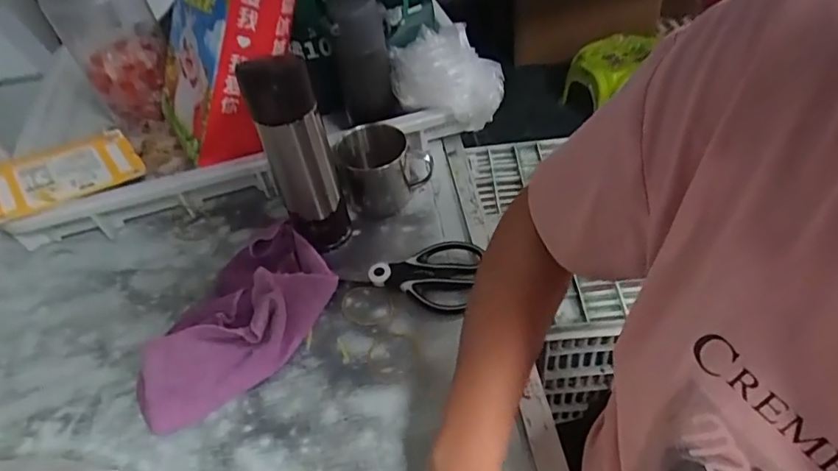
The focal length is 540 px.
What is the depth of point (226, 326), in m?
0.527
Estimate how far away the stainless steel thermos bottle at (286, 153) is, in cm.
55.2
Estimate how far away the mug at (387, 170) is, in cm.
64.8
